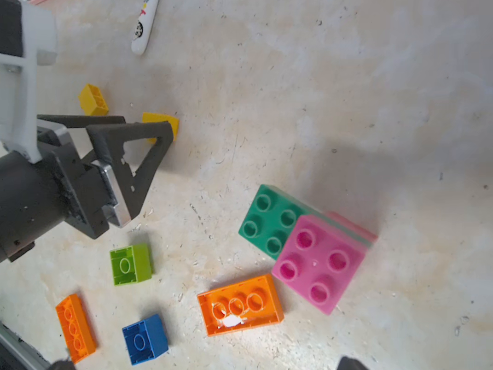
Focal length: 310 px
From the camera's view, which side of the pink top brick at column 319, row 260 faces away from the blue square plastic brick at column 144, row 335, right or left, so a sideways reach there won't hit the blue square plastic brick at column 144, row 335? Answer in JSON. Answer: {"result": "right"}
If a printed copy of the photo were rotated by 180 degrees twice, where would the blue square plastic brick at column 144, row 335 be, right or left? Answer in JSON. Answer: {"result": "left"}
